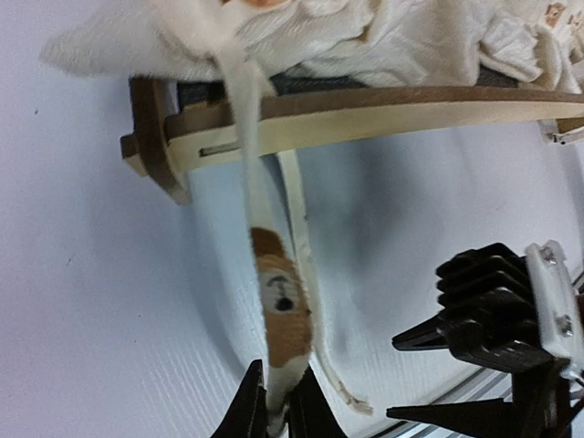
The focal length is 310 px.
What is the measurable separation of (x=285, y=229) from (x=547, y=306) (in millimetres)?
164

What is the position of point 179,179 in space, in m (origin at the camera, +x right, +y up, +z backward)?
(-0.043, 0.015, -0.125)

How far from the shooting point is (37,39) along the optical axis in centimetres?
17.9

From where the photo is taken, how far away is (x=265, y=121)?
0.362ft

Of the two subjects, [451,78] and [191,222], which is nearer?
[451,78]

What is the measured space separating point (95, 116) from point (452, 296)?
0.23 metres

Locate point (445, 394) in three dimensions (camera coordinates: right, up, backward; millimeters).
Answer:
(149, -165, -225)

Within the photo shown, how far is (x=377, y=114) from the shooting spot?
0.13 metres

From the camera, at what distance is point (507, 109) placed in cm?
16.3

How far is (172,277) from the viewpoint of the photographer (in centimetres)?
19.0

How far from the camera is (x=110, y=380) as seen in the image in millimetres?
172

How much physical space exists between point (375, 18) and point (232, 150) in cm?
8.7

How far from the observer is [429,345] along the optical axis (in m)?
0.17

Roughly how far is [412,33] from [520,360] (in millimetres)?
162

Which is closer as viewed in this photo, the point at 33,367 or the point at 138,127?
the point at 138,127

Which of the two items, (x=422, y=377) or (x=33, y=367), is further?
(x=422, y=377)

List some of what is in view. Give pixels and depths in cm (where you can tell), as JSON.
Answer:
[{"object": "printed tie", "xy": [278, 302]}, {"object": "pet bed", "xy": [383, 109], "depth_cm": 12.5}]

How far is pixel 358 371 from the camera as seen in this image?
0.21m
